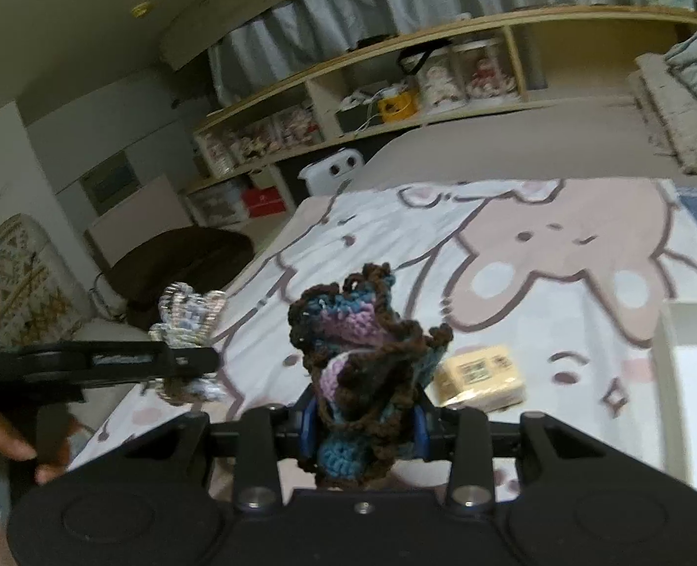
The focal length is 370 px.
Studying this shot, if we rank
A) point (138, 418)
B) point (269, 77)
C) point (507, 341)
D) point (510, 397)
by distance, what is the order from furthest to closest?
point (269, 77), point (138, 418), point (507, 341), point (510, 397)

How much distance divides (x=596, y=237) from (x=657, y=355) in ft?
0.712

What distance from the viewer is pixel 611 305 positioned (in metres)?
0.300

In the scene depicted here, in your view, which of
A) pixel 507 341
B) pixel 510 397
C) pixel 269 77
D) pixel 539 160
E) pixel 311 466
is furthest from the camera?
pixel 269 77

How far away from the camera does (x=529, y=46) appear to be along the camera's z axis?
3.145 ft

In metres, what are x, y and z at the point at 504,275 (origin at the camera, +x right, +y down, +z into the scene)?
(0.182, -0.010, 0.401)

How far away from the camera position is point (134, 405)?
1.309 feet

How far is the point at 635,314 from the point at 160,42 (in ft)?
7.570

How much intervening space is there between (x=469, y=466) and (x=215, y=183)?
181.3cm

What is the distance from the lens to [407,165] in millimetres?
829

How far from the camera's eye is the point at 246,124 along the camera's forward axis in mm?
1556

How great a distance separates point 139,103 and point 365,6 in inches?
65.72

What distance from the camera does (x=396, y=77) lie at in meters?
1.220

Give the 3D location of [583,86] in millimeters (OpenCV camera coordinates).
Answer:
(787, -689, 926)

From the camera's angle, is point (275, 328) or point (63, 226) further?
point (63, 226)

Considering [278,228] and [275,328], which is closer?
[275,328]

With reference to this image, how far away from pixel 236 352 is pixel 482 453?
0.419 meters

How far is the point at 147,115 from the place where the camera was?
2.032 meters

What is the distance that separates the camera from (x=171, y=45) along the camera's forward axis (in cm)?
152.1

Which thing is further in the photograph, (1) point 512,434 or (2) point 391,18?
(2) point 391,18

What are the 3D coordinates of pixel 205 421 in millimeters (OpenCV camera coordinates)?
(-38, 36, 87)

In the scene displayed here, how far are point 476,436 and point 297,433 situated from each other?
0.165 feet

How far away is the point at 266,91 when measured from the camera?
124.3 cm
